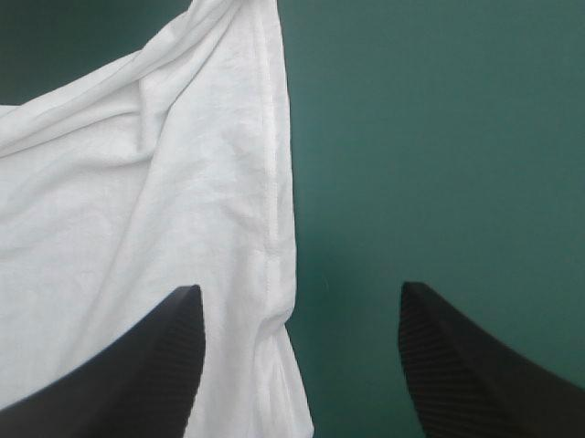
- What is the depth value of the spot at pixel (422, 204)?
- Approximately 306 millimetres.
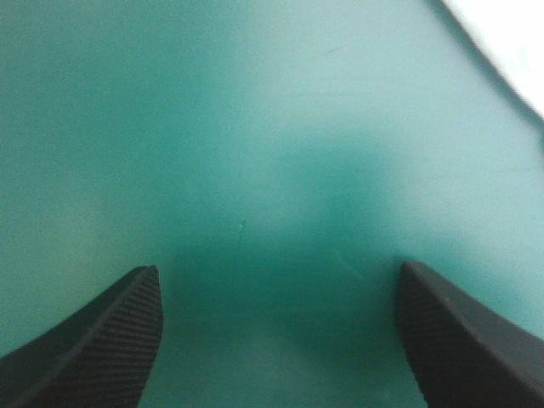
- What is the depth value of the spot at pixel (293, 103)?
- Approximately 120 millimetres.
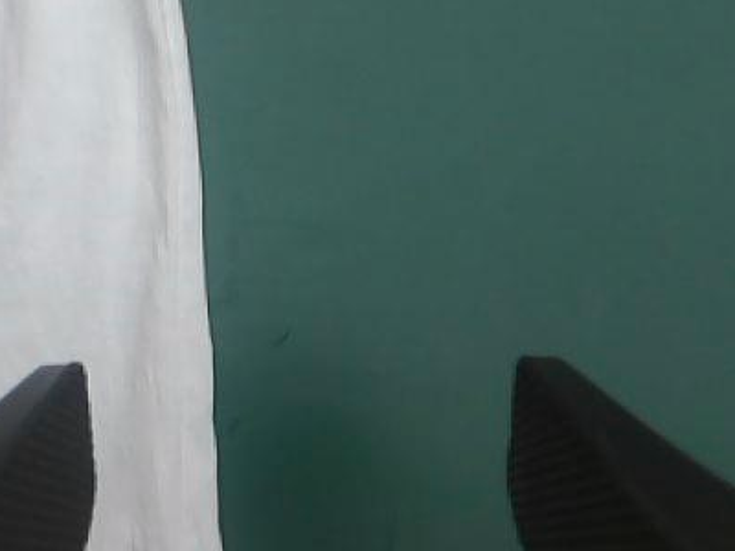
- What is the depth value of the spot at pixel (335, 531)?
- Approximately 307 millimetres.
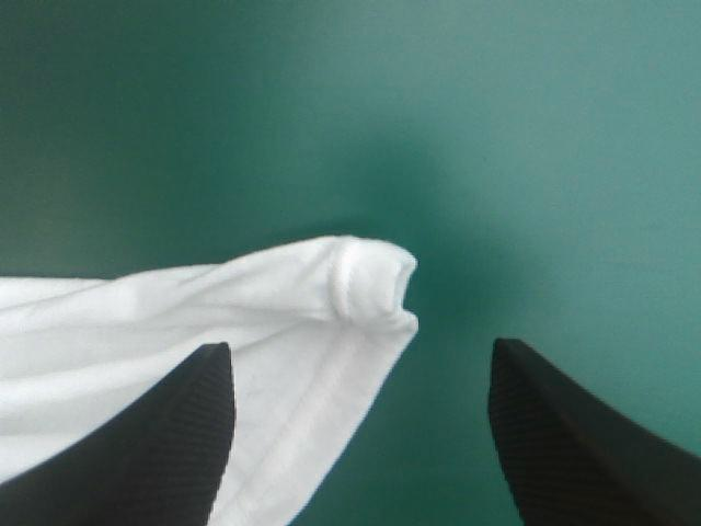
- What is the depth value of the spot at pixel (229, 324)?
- Approximately 172 millimetres.
